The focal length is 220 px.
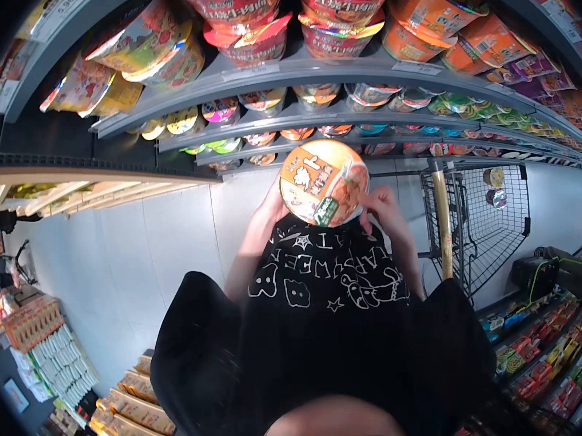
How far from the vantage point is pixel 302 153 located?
0.328 m

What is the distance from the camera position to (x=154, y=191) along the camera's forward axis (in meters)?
1.179

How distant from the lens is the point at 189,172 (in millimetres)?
904

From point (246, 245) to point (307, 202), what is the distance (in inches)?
6.08

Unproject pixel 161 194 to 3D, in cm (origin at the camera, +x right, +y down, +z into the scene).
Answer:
(-86.0, -15.3, 129.9)

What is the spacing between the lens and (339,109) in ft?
1.946

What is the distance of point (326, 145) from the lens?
32.6 cm

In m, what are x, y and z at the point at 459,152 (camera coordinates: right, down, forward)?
(1.048, -0.421, 1.066)

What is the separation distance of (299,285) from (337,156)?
0.646 feet

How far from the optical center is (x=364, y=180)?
322mm

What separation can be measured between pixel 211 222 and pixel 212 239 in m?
0.104

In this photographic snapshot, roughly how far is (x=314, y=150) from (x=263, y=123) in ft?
1.213

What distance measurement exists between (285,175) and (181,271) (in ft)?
4.395

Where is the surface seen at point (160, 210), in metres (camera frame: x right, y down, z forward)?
(-0.884, -0.050, 1.324)

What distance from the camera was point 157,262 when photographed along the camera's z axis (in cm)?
131.4

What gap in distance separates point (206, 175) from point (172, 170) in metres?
0.330

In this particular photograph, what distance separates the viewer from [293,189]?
32.6 cm

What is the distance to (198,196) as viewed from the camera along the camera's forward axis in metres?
1.324
